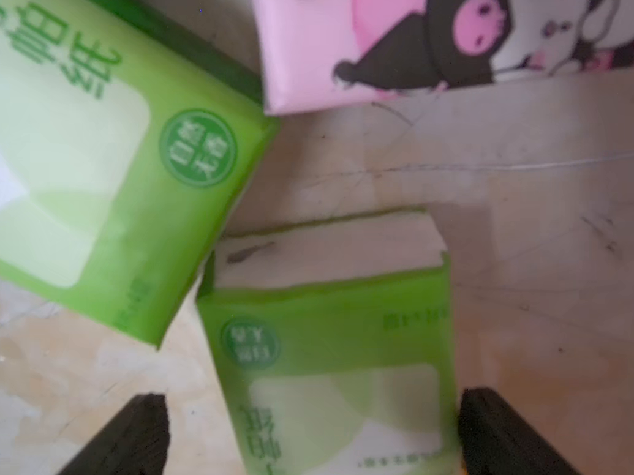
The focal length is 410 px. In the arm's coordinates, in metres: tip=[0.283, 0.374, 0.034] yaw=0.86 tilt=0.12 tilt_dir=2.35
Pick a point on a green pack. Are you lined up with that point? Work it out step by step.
Green pack: at (335, 401)
Where the gripper would land: (308, 427)
Error right in the picture ≈ 0.006 m
Error up in the picture ≈ 0.012 m
Picture right, in the arm's axes = (cos(yaw), sin(yaw)) = (cos(0.86), sin(0.86)) = (0.652, 0.758)
Picture up, in the arm's axes = (-sin(yaw), cos(yaw)) = (-0.758, 0.652)
Move = error right × picture right + error up × picture up = 0.006 × (0.652, 0.758) + 0.012 × (-0.758, 0.652) = (-0.005, 0.012) m
New position = tip + move = (0.283, 0.374) + (-0.005, 0.012) = (0.278, 0.386) m
Distance to move = √((-0.005)² + 0.012²) = 0.013 m
Lined up (within 0.02 m)? 0.013 < 0.02, so yes
